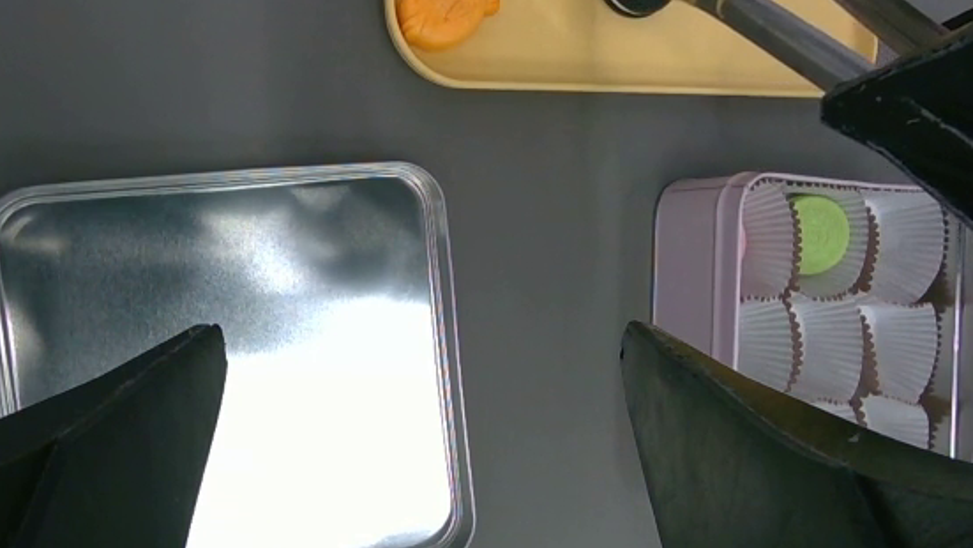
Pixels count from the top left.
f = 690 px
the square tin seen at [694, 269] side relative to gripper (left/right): Right.
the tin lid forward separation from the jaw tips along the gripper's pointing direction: 7.1 cm.
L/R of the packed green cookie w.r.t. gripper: Right.
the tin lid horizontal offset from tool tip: 7.7 cm left.
